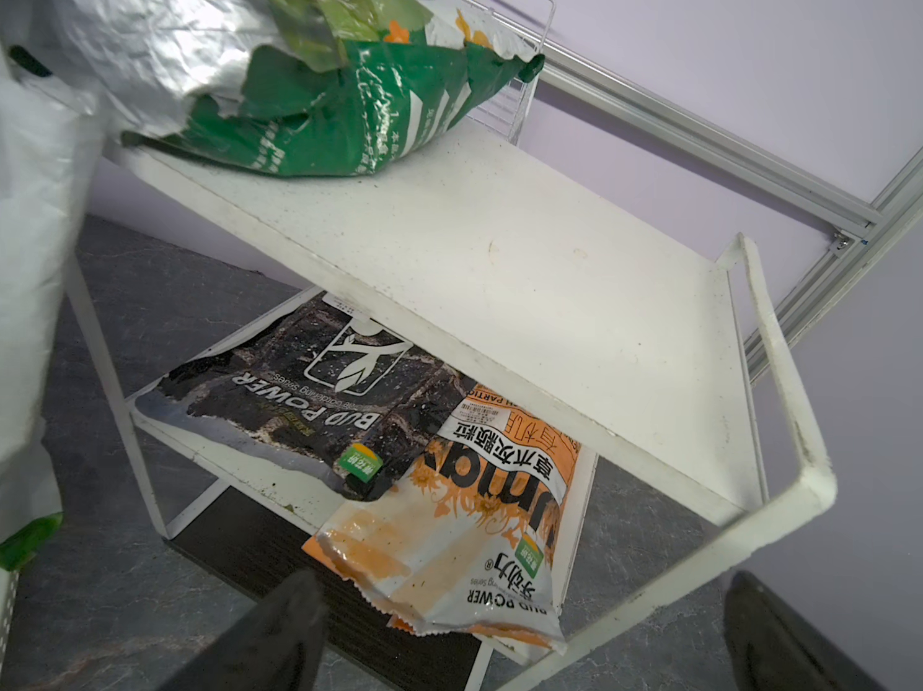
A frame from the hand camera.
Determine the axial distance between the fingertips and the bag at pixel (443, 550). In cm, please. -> 9.8
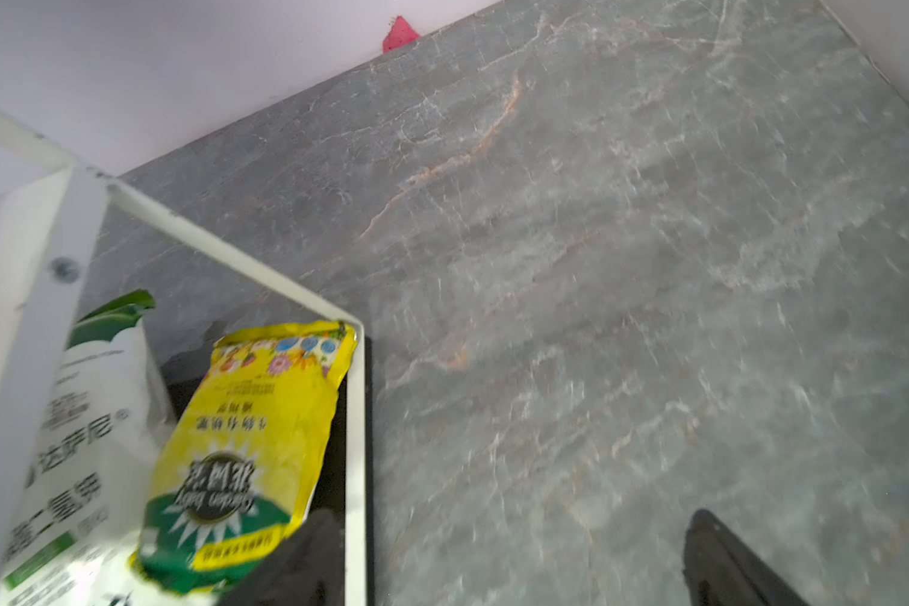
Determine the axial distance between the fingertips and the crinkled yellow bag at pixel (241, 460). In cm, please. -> 10.2
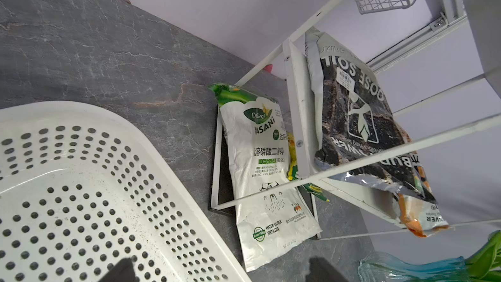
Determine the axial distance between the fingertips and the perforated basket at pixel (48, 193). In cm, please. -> 11.0
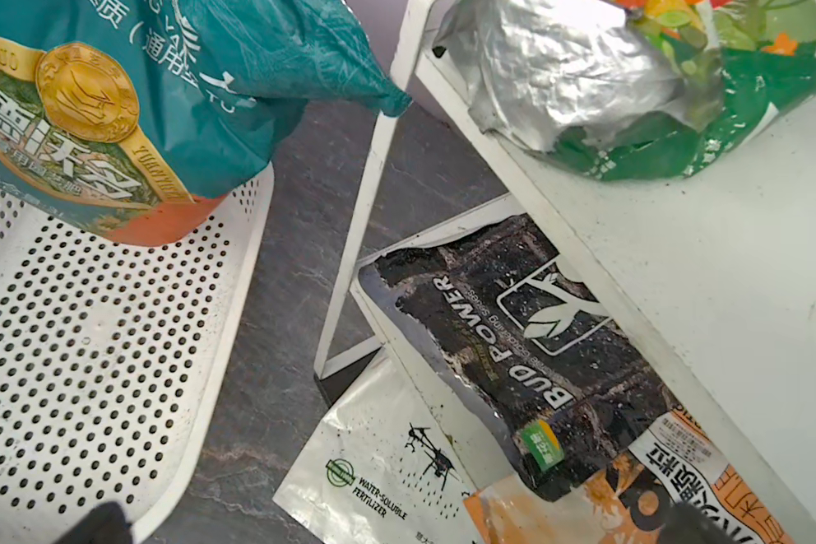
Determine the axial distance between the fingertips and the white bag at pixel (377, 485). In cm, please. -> 23.8
